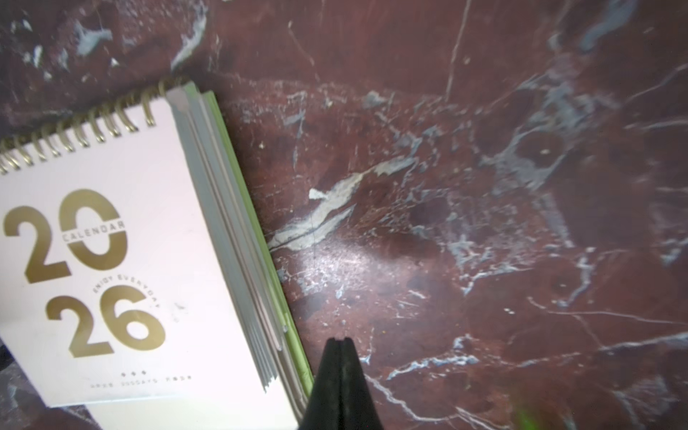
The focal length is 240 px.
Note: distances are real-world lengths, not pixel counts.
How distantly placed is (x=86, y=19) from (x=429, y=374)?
27.9cm

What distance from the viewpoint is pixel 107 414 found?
20.7cm

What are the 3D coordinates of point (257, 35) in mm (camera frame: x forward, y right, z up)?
(119, -43, 84)

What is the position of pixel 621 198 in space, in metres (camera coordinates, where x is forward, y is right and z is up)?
(0.119, 0.132, 0.007)

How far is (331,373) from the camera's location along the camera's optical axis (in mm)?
74

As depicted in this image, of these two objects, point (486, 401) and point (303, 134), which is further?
point (486, 401)

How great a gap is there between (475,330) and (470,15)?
0.500 ft

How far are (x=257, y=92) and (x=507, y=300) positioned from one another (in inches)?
6.84

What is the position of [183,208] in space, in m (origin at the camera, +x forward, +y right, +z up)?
(0.103, -0.070, 0.003)

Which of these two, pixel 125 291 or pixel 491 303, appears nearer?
pixel 125 291

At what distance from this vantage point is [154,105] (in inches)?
3.73

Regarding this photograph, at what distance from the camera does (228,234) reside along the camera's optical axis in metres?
0.117

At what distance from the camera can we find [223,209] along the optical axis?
11.6 centimetres

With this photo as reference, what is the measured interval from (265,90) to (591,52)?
14.8 cm

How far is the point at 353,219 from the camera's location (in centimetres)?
13.8

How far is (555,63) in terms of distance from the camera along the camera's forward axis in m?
0.108

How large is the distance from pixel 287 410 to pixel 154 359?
0.081 meters

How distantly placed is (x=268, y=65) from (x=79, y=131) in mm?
86

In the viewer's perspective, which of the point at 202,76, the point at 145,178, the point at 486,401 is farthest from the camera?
the point at 486,401

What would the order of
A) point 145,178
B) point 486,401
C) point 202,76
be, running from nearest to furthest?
point 145,178 < point 202,76 < point 486,401

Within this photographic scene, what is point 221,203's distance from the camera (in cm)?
11.5

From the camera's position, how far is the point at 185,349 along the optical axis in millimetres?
123

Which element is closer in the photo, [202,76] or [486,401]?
[202,76]
